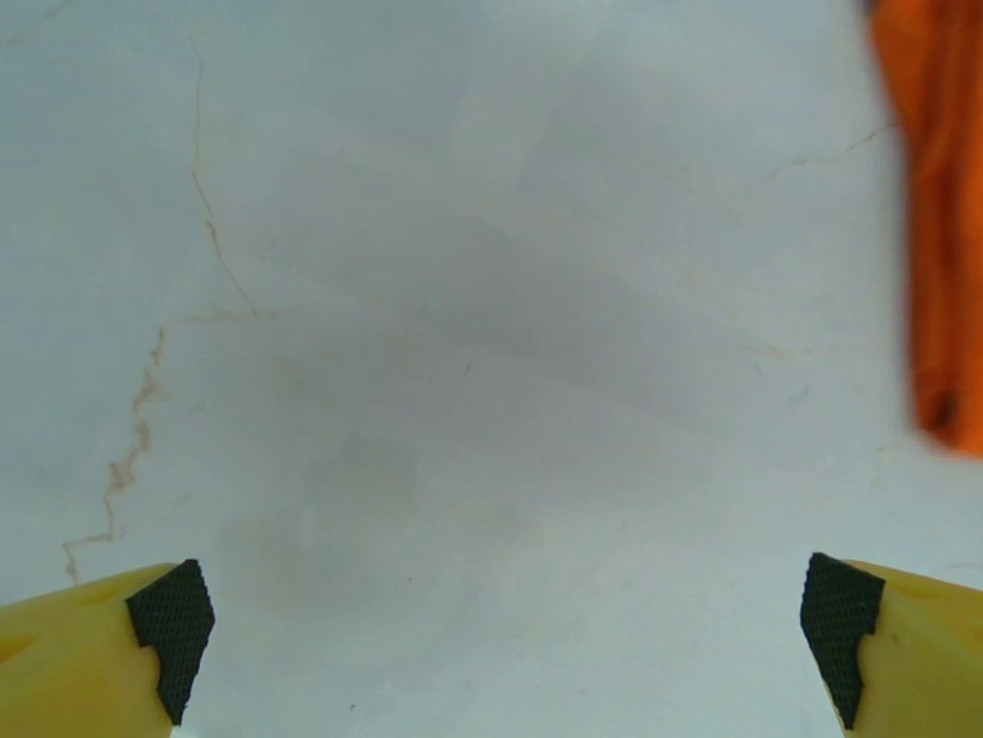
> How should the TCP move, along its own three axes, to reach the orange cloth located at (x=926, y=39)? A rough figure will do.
0.17 metres right, 0.09 metres up, 0.20 metres forward
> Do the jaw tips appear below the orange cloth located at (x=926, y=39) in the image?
yes
